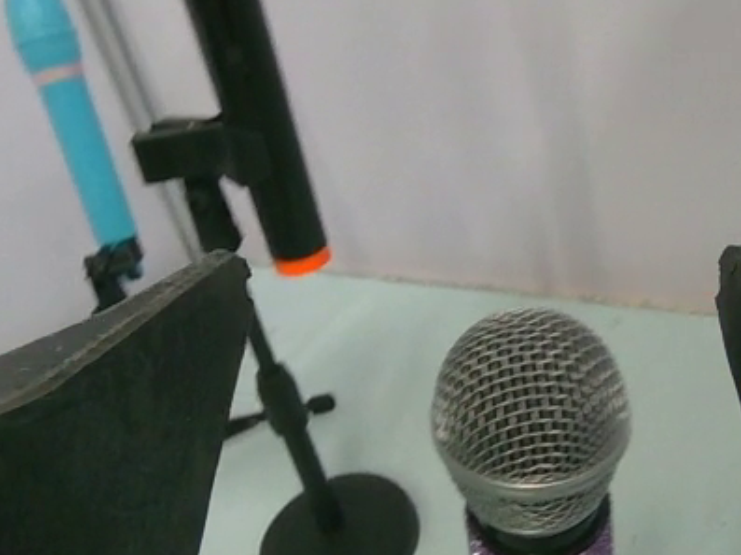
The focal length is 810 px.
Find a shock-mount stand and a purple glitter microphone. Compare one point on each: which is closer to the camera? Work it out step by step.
Shock-mount stand: pixel (336, 546), depth ≈ 52.4 cm
Purple glitter microphone: pixel (529, 391), depth ≈ 19.0 cm
Depths: 19.0 < 52.4
Answer: purple glitter microphone
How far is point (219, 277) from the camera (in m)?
0.133
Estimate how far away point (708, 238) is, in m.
0.683
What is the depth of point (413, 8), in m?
0.716
